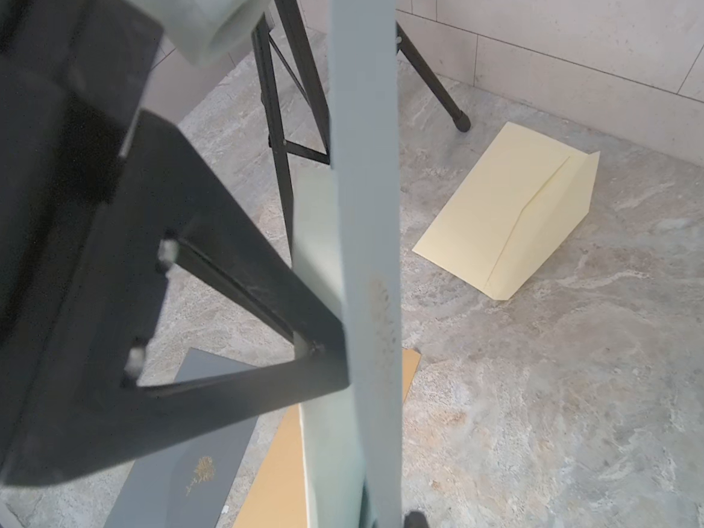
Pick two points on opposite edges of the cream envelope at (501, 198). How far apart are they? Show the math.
Real span ≈ 13.8 cm
Edge pixels: (468, 174), (560, 242)
Apparent span = √((560 − 468)² + (242 − 174)²) = 114 px
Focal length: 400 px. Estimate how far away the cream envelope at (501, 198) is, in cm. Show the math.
Distance = focal length × real span ÷ apparent span = 400 × 13.8 ÷ 114 = 48.4 cm
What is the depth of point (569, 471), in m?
0.37
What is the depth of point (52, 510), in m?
0.41
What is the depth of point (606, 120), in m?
0.50
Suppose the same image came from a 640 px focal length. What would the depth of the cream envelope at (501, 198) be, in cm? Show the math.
Distance = focal length × real span ÷ apparent span = 640 × 13.8 ÷ 114 = 77.5 cm
